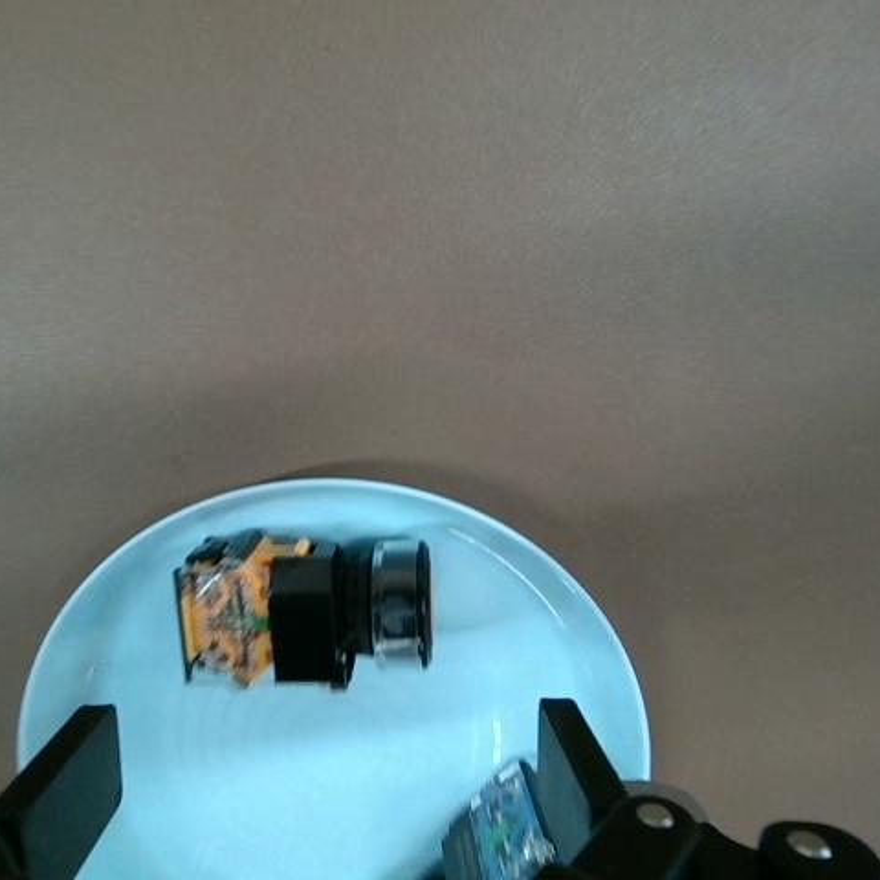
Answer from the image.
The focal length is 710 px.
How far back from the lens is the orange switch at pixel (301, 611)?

Estimated at 18.4 cm.

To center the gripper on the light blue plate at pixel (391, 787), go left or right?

Right for the light blue plate at pixel (391, 787).

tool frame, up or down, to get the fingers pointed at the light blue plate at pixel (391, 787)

Move down.

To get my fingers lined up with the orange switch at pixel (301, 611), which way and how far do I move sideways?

Approximately 0.9 cm left.

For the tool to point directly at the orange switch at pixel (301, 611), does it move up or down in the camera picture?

Needs to go up.

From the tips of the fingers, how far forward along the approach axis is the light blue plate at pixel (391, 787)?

Approximately 6.1 cm.

